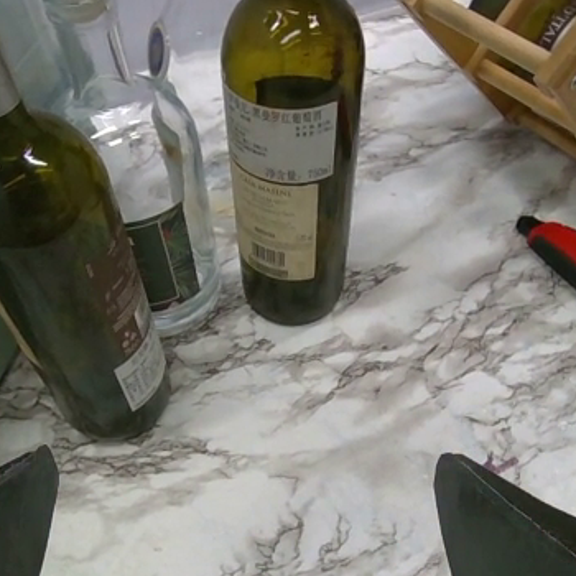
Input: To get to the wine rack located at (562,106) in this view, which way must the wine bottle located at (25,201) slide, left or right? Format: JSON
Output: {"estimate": "right"}
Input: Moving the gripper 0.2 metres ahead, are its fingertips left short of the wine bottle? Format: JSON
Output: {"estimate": false}
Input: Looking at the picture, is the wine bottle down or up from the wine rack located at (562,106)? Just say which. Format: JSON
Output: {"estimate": "down"}
